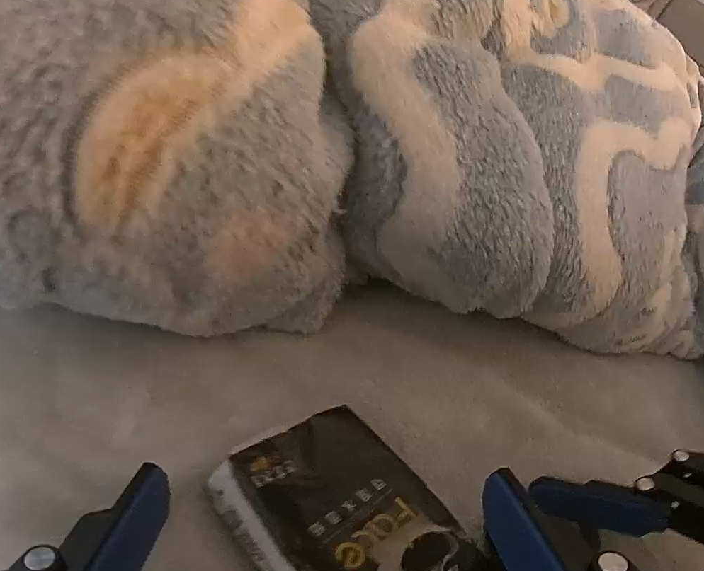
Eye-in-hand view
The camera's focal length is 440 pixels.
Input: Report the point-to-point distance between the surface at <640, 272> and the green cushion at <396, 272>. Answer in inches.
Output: Not in view.
